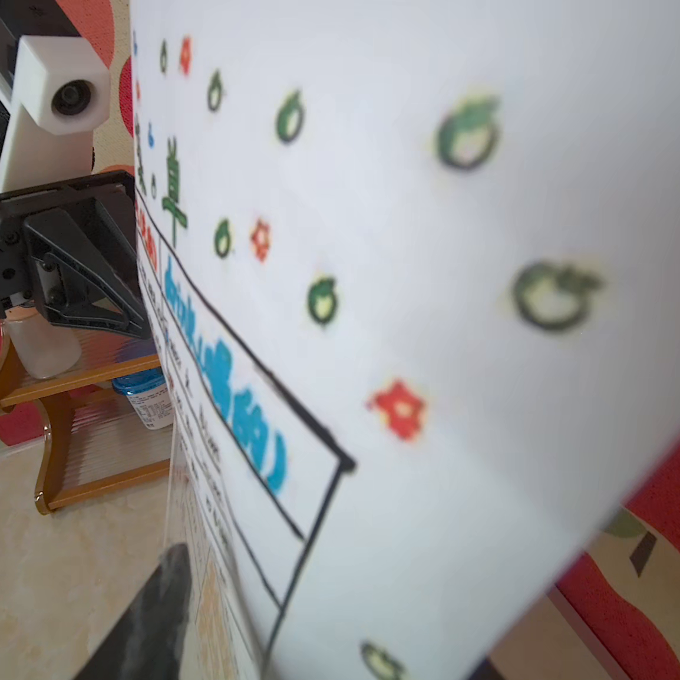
what sideways move puts the gripper in line with the paper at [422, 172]?
right 1.4 cm
